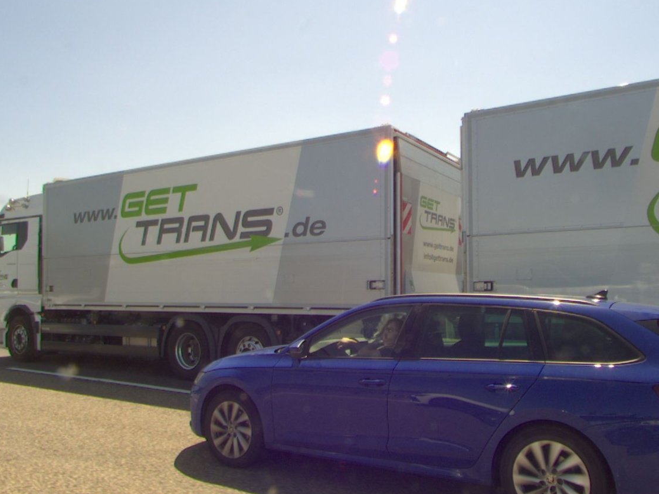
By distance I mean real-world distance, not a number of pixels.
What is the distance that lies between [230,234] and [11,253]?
257 inches

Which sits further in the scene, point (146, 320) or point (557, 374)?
point (146, 320)

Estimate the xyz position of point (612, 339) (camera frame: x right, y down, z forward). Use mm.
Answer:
(1748, 552, 3471)

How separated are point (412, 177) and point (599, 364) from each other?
190 inches

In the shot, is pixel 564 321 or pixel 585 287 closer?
pixel 564 321

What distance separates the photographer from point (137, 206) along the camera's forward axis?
1080 centimetres

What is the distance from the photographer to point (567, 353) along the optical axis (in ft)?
12.1

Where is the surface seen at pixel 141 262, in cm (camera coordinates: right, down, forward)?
(-340, 29, 1069)

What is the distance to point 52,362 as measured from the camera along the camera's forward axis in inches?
488

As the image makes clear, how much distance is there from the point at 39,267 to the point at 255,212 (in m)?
6.06

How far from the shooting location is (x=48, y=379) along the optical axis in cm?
991

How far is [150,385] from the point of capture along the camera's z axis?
9.26 m

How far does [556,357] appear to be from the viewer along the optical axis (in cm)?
356

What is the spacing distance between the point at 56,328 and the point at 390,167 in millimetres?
7974

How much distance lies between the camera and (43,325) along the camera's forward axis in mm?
12206

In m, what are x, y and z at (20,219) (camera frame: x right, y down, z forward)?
(-6.72, -0.55, 13.05)

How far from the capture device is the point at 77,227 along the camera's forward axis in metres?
11.8

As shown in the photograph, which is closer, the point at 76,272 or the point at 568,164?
the point at 568,164

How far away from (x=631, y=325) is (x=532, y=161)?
3.53 meters

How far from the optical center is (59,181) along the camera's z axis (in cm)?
1202

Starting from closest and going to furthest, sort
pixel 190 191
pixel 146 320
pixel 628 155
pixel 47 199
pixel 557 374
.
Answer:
pixel 557 374, pixel 628 155, pixel 190 191, pixel 146 320, pixel 47 199

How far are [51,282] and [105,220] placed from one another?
2.03 meters

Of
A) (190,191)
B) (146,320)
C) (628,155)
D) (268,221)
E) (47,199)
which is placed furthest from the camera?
(47,199)
